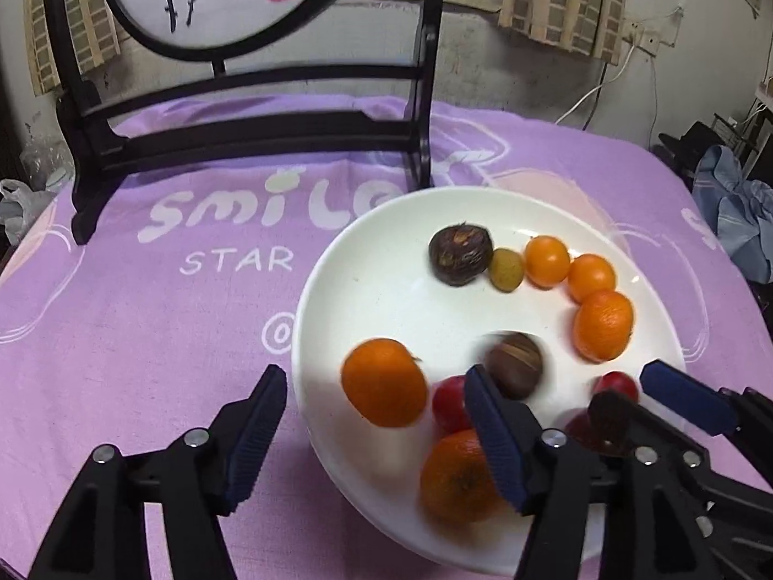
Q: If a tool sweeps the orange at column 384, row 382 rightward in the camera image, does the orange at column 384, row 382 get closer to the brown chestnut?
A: yes
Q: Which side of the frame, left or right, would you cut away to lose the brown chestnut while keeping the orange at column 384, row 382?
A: right
